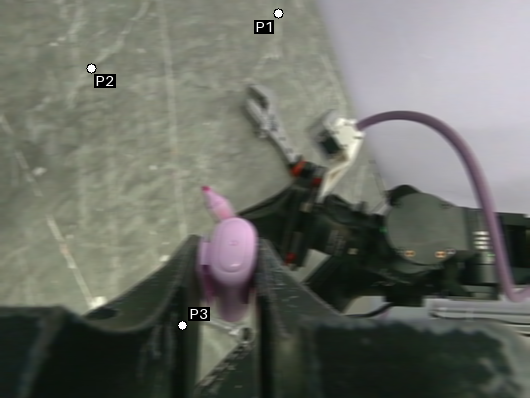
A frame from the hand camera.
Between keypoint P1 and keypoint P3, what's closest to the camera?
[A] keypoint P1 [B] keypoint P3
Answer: [B]
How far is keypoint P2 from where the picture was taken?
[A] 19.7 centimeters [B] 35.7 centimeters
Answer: [B]
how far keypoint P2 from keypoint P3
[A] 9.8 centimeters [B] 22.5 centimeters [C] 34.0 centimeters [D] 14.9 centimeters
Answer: [C]
